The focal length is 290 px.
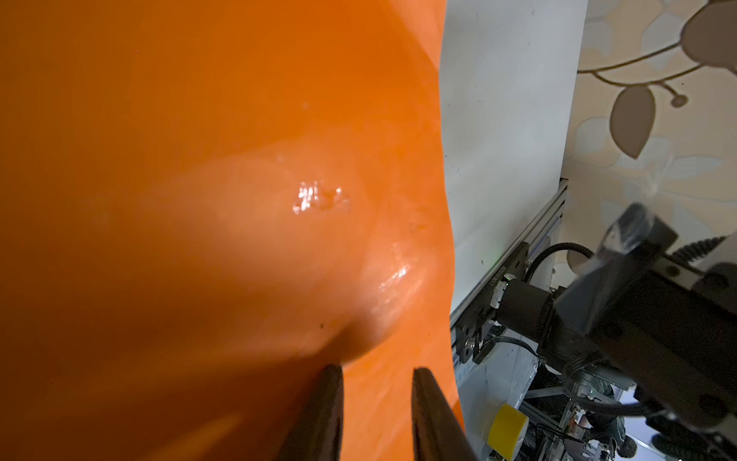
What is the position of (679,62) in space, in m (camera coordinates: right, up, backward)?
(0.443, 0.224, -0.386)

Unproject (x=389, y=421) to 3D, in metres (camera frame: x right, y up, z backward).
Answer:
(0.009, -0.073, -0.121)

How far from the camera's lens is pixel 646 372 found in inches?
5.44

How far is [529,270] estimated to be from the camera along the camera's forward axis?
18.76 inches

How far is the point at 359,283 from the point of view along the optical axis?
9.0 cm

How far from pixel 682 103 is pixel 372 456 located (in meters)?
0.60

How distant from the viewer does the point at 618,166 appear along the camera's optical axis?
0.49 metres

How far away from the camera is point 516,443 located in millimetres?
558

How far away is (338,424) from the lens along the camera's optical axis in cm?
8.7

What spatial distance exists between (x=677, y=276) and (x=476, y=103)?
179mm

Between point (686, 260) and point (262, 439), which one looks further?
point (686, 260)

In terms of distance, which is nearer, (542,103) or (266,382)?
(266,382)

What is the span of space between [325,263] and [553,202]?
0.57 meters

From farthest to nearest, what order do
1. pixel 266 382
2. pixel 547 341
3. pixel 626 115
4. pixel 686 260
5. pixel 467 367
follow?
pixel 626 115 → pixel 467 367 → pixel 547 341 → pixel 686 260 → pixel 266 382

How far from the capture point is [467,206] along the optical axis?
0.947 ft

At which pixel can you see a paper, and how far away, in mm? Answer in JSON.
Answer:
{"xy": [374, 372], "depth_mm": 107}

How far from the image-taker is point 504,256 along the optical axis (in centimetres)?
39.9
